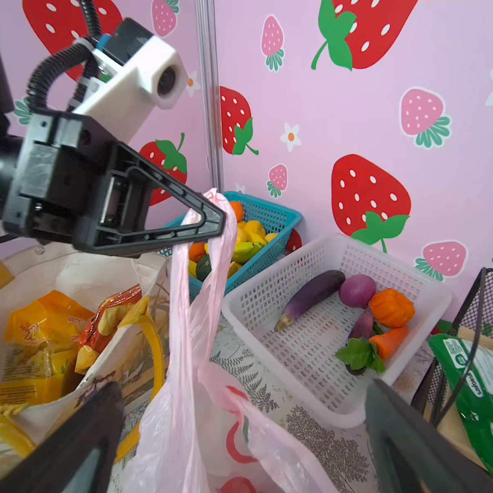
Prompt: Splitting the photo down the middle, which half would be safe to throw away if the carrot @ x=386, y=341 is needed, left or right?
Response: Left.

Prompt: In standard image coordinates, is the x value of the carrot @ x=386, y=341 less than half the image width?
Response: No.

